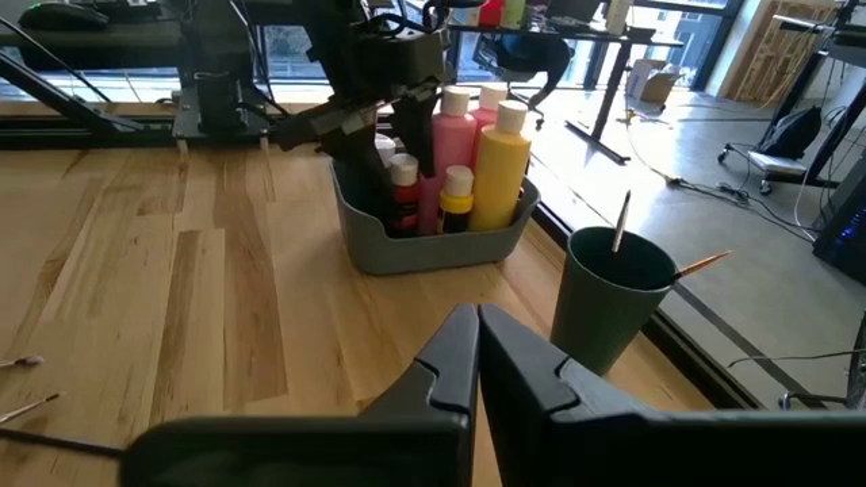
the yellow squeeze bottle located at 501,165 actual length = 126 mm
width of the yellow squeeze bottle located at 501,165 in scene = 49 mm
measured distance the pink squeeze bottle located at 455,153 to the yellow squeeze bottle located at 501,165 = 48 mm
